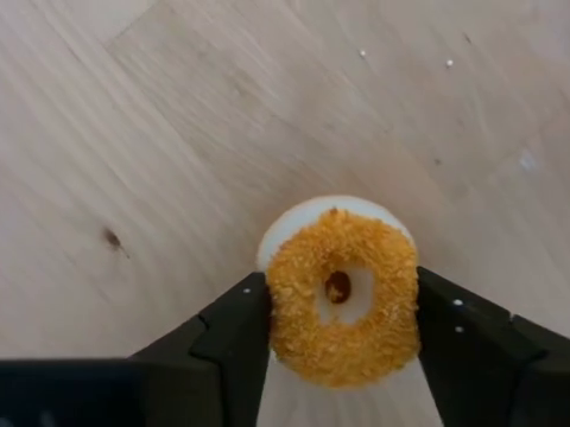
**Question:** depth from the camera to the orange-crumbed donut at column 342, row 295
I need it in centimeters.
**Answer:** Roughly 10.0cm from the viewpoint.

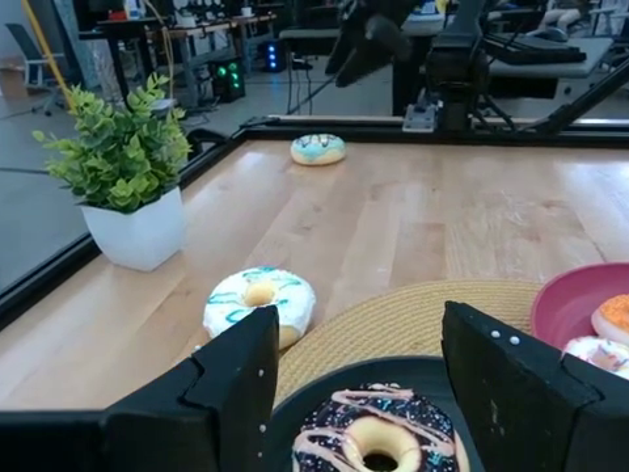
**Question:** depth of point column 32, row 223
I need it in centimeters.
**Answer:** Roughly 236.7cm from the viewpoint.

